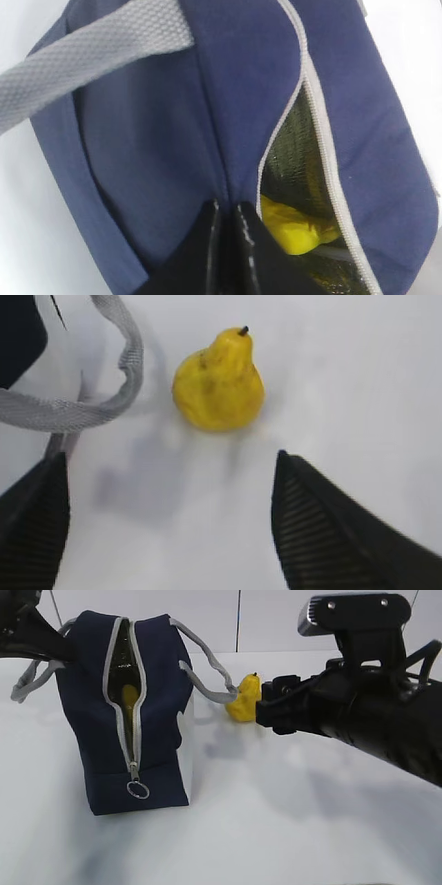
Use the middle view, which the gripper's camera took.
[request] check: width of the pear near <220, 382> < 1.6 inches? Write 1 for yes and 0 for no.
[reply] 0
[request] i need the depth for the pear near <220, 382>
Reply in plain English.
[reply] Relative to the camera, the pear near <220, 382> sits at a depth of 33.7 centimeters.
